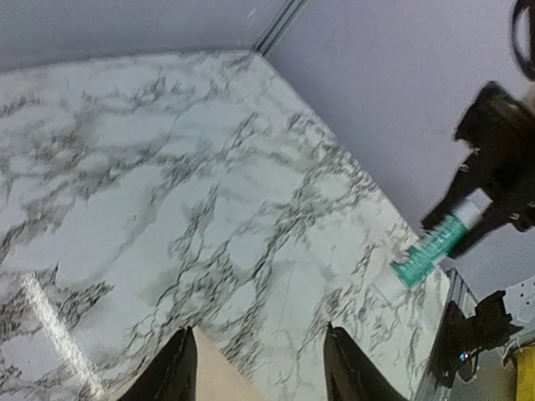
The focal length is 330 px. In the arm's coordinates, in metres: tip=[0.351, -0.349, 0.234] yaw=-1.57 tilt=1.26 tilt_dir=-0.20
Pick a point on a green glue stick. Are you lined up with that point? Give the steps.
Green glue stick: pixel (409, 269)
Spot straight below the gripper: (126, 387)
Error right in the image ~ 0.097 m
Error up in the image ~ 0.050 m
Image right, in the arm's axes = (cos(yaw), sin(yaw)) = (cos(-1.57), sin(-1.57)) = (0.001, -1.000)
Image up, in the arm's axes = (-sin(yaw), cos(yaw)) = (1.000, 0.001)
Move = error right * image right + error up * image up = 0.097 * (0.001, -1.000) + 0.050 * (1.000, 0.001) = (0.050, -0.097) m
Target = tip + move = (0.351, -0.349) + (0.050, -0.097) = (0.401, -0.446) m
Length of the move = sqrt(0.050**2 + (-0.097)**2) = 0.109 m
Lined up (within 0.02 m)? 0.109 >= 0.02, so no
